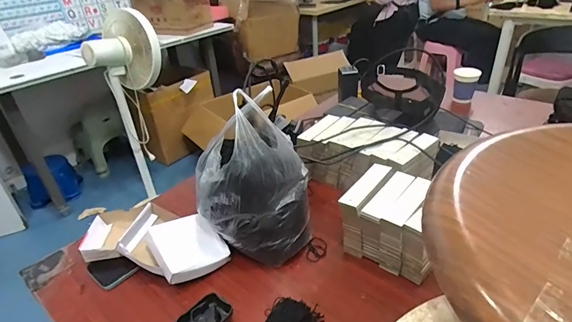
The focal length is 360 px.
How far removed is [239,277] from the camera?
0.582 meters

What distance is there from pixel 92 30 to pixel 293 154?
2140mm

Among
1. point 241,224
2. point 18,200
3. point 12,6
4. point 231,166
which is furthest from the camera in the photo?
point 18,200

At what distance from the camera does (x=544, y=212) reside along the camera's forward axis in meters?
0.233

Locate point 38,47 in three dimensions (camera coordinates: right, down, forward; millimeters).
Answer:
(-1240, -567, 1796)

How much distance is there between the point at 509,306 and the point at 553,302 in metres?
0.023

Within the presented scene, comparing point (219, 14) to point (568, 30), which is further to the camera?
point (219, 14)

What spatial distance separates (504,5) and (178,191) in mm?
2337

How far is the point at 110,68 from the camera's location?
1438 millimetres

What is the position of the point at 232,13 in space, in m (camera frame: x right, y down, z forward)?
(-0.365, -1.004, 2.442)

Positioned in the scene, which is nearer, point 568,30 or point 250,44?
point 568,30

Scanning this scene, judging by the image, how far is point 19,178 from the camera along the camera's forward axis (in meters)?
2.214

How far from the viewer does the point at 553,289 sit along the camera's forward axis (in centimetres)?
18.1

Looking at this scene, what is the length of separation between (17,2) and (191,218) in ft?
6.719

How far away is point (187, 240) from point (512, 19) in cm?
240.9

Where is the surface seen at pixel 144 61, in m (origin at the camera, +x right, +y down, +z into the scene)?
(-0.598, -0.421, 1.513)

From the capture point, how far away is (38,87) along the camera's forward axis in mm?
1653

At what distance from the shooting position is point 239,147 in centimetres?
50.0

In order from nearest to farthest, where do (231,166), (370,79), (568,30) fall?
(231,166) → (370,79) → (568,30)

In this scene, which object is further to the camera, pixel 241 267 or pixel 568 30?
pixel 568 30

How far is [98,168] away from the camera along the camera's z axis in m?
2.140

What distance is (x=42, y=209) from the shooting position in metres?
2.010

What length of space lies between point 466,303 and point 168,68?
2562 millimetres
